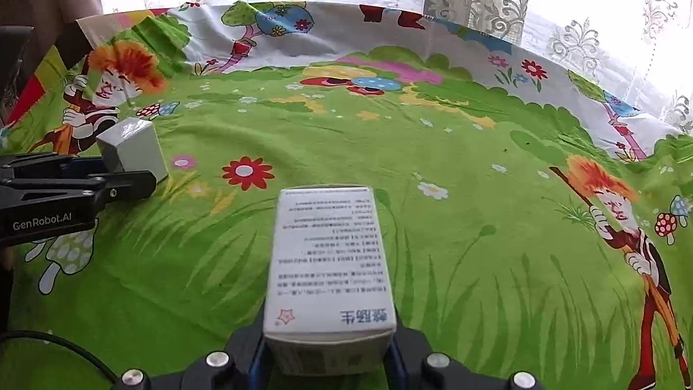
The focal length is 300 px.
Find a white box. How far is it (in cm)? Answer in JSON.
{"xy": [330, 264], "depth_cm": 9.3}
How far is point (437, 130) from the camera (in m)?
0.240
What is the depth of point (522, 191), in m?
0.191
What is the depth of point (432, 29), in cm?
35.4
